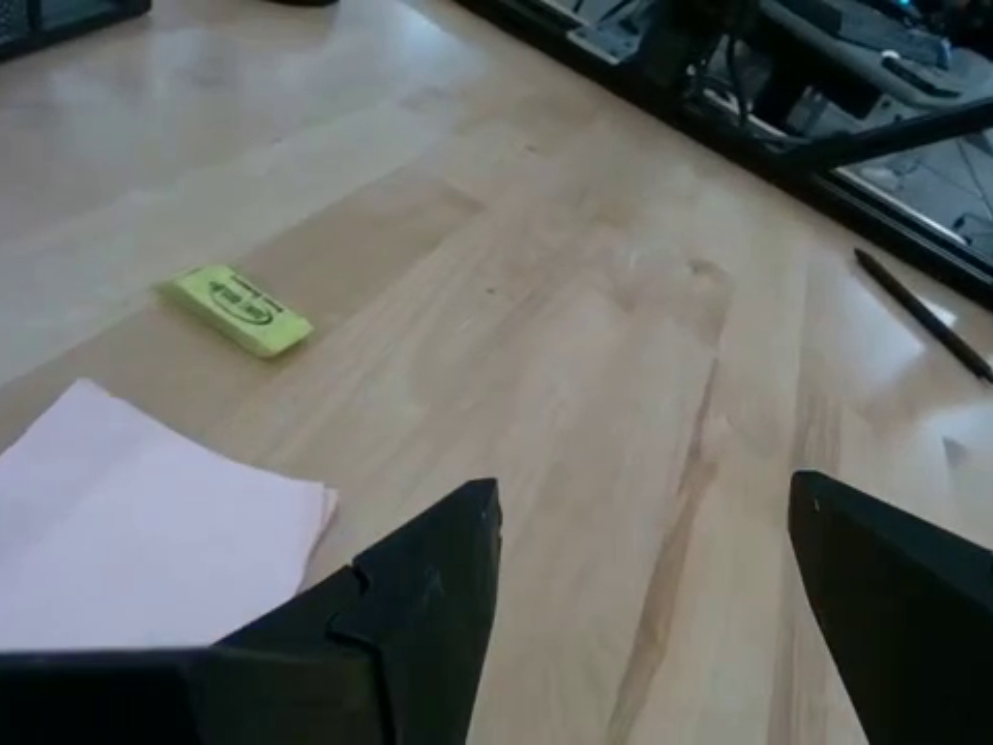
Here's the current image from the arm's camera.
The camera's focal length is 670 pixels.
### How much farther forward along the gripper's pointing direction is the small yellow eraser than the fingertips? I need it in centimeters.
approx. 12.2 cm

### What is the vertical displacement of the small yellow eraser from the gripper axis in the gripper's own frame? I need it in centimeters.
0.7 cm up

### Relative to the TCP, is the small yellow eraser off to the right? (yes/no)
no

